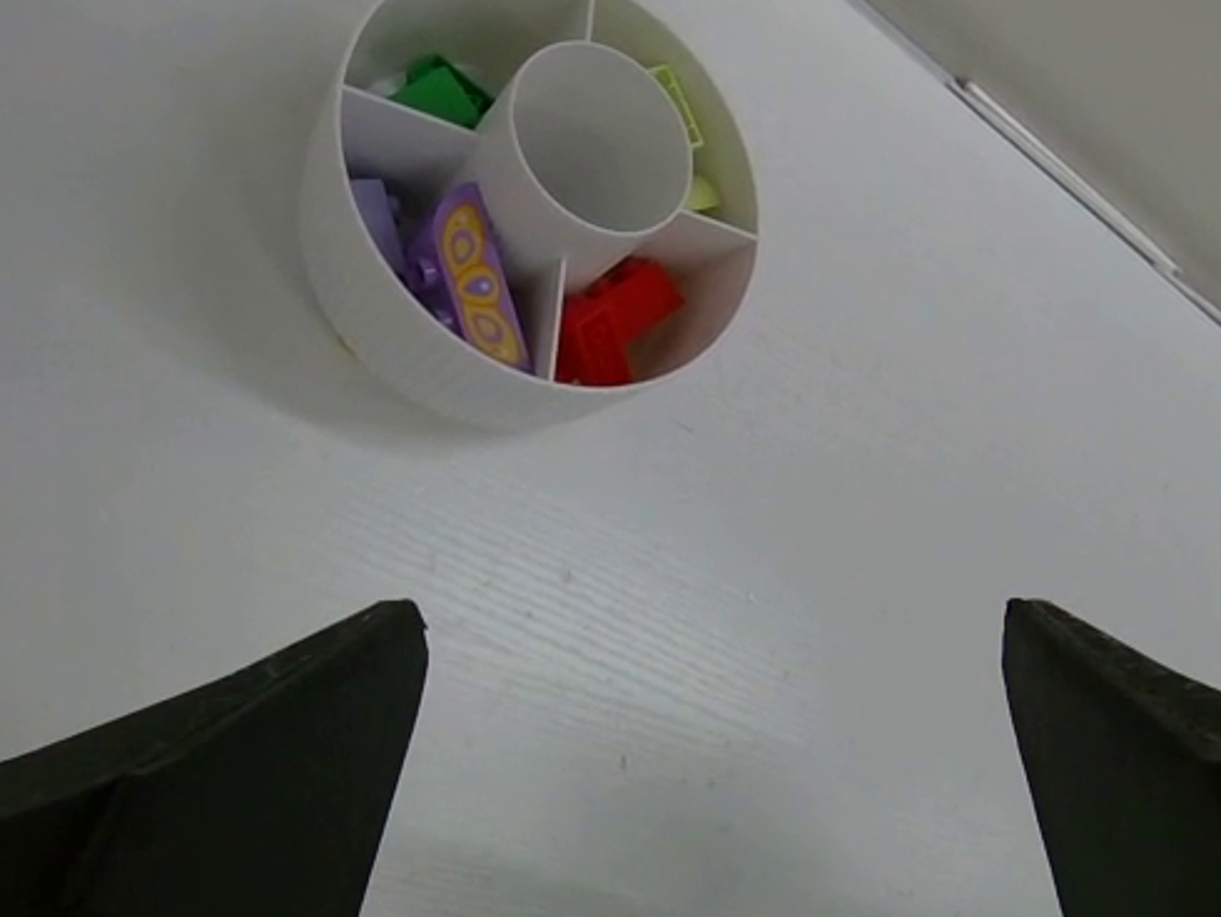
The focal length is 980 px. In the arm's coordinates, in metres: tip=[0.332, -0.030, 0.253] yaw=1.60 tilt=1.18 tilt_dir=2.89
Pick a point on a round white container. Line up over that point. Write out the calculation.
Round white container: at (352, 277)
Where the gripper would land: (354, 676)
Offset right in the image: about -0.025 m
Offset up in the image: about 0.118 m
Image right, in the arm's axes = (cos(yaw), sin(yaw)) = (cos(1.60), sin(1.60)) = (-0.029, 1.000)
Image up, in the arm's axes = (-sin(yaw), cos(yaw)) = (-1.000, -0.029)
Move = offset right * image right + offset up * image up = -0.025 * (-0.029, 1.000) + 0.118 * (-1.000, -0.029) = (-0.117, -0.028) m
Target = tip + move = (0.332, -0.030) + (-0.117, -0.028) = (0.215, -0.058) m
Distance to move = sqrt((-0.117)^2 + (-0.028)^2) = 0.120 m
Lined up before the move (within 0.02 m)? 0.120 >= 0.02, so no
